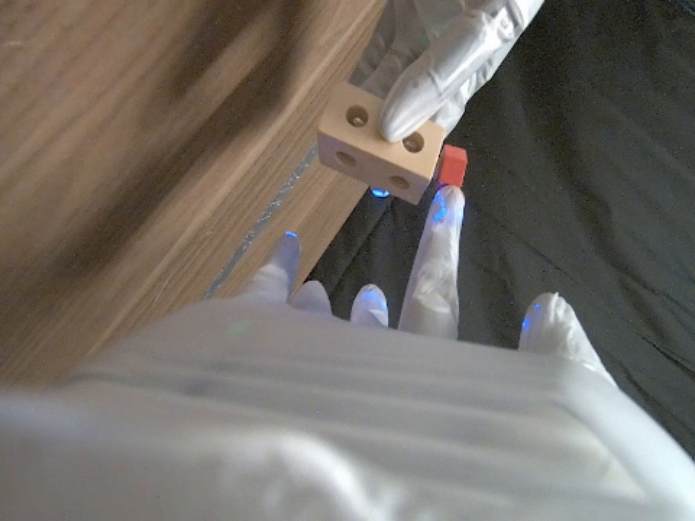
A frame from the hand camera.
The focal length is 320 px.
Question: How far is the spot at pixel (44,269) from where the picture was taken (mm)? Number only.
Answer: 198

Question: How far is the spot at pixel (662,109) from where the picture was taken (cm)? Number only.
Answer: 65

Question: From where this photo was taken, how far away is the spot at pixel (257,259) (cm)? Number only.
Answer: 40

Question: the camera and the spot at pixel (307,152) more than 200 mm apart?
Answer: Yep

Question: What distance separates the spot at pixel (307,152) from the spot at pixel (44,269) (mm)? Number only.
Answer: 237

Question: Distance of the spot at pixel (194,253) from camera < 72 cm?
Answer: Yep

